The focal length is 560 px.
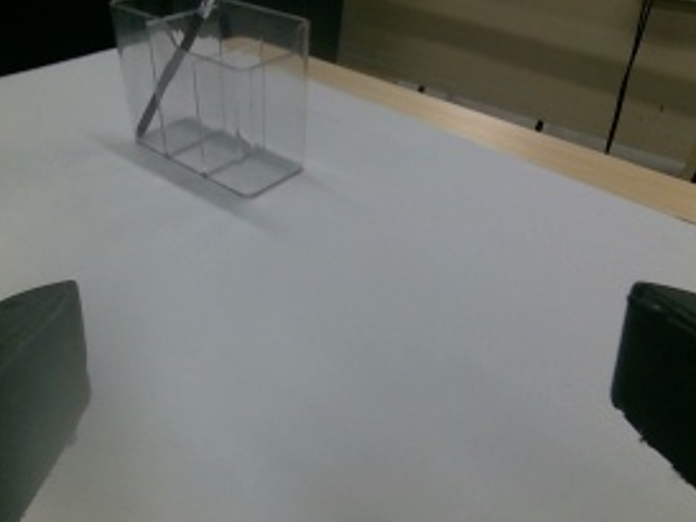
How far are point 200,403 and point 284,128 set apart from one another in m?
0.192

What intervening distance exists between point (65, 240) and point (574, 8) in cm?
135.0

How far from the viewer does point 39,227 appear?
314 mm

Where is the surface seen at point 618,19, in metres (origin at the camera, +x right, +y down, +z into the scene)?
(0.596, -0.538, 1.284)

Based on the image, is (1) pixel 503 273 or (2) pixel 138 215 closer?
(1) pixel 503 273

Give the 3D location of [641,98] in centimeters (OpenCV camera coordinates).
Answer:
(67.1, -37.6, 133.6)

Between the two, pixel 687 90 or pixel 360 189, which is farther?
pixel 687 90

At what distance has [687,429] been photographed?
0.267ft

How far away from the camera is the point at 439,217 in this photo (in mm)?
350

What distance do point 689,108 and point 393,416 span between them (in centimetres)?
135.5

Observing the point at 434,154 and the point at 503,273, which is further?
the point at 434,154

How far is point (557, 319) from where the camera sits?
28.5 cm

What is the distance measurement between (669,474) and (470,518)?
82 mm

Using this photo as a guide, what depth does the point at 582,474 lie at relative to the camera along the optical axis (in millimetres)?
216

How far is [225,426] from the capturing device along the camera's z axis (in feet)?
0.721

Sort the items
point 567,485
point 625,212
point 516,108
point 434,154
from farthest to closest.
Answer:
point 516,108, point 434,154, point 625,212, point 567,485

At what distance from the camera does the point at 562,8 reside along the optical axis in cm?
133.8

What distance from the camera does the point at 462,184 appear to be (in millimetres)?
384

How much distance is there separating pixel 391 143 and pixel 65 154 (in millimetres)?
241

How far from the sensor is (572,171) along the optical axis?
1.481 ft

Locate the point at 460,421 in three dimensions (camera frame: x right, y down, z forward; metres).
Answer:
(0.045, 0.066, 0.231)

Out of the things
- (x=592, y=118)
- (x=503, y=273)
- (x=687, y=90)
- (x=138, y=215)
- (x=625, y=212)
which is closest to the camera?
(x=503, y=273)

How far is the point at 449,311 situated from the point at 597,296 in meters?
0.082
